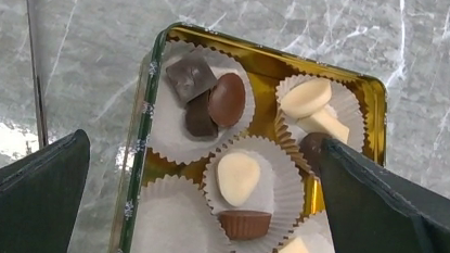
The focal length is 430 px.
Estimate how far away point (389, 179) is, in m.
0.104
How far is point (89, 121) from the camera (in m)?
0.275
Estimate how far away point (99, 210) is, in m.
0.264
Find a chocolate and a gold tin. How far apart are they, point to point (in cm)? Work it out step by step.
Chocolate: pixel (191, 76), depth ≈ 28.2 cm
Gold tin: pixel (268, 65), depth ≈ 30.6 cm
Difference in the image plane ≈ 5.4 cm
Depth difference = 30.6 - 28.2 = 2.4 cm
Straight-line distance = √(difference in the image plane² + depth difference²) = √(5.4² + 2.4²) = 5.9 cm
